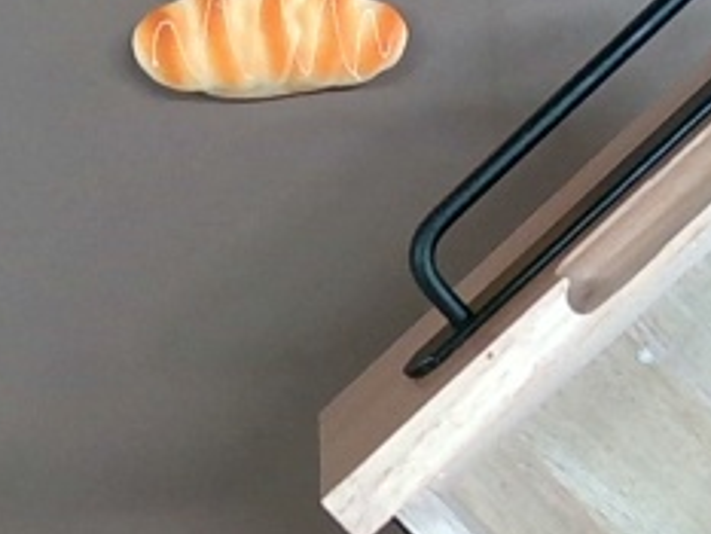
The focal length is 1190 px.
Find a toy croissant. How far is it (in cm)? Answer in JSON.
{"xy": [270, 28], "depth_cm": 58.7}
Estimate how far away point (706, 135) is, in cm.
32.6
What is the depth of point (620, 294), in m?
0.314
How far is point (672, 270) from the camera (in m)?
0.328
